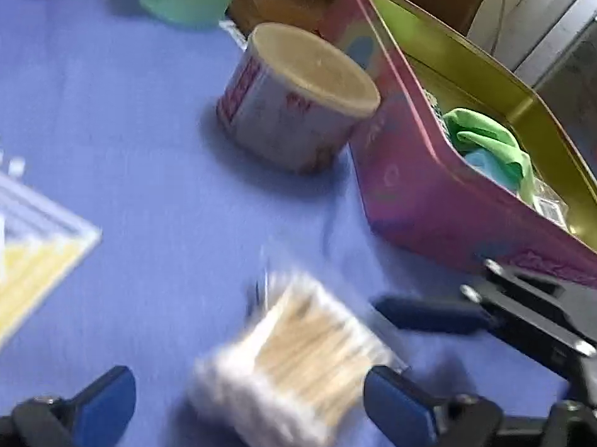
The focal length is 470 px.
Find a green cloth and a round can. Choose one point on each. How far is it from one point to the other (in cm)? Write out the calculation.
Green cloth: at (470, 129), depth ≈ 35.8 cm
Round can: at (295, 100), depth ≈ 23.4 cm
Difference in the image plane ≈ 16.6 cm
Depth difference = 35.8 - 23.4 = 12.4 cm
Straight-line distance = sqrt(difference in the image plane^2 + depth difference^2) = sqrt(16.6^2 + 12.4^2) = 20.7 cm
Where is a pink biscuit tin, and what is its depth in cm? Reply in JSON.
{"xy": [427, 203], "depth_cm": 24.7}
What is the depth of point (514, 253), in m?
0.277
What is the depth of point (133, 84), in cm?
26.1
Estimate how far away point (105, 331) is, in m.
0.164
